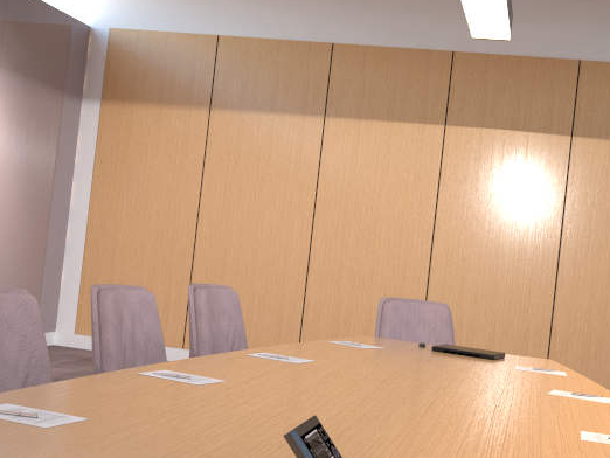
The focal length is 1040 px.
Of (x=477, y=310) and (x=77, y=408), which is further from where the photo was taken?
(x=477, y=310)

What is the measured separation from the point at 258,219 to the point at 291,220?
0.31m

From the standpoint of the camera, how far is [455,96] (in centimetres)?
907

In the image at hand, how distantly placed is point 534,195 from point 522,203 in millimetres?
121

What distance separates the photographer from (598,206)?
8767 mm

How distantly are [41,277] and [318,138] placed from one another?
9.22ft

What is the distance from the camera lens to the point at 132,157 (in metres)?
9.72

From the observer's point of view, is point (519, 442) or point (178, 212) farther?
point (178, 212)

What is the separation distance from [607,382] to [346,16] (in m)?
3.92

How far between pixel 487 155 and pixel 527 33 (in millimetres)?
1116

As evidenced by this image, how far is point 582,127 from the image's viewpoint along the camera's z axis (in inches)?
347

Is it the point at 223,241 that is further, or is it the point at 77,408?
the point at 223,241

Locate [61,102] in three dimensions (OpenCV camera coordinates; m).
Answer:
(-2.21, -1.15, 9.45)

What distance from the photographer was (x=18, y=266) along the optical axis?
8.99m

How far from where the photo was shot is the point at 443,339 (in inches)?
244

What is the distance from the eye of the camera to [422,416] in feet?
9.99

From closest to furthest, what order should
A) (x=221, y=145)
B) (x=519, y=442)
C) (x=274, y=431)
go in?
(x=274, y=431)
(x=519, y=442)
(x=221, y=145)

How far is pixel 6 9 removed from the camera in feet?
27.4

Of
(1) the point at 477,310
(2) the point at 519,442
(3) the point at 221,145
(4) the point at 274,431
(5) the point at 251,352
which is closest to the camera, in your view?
(4) the point at 274,431

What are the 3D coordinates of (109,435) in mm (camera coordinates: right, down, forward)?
(-432, 455, 2291)

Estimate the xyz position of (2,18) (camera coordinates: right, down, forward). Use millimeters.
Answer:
(-2417, -1688, 8321)

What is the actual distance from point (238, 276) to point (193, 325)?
4.38 metres

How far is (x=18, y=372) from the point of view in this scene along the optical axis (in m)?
3.52
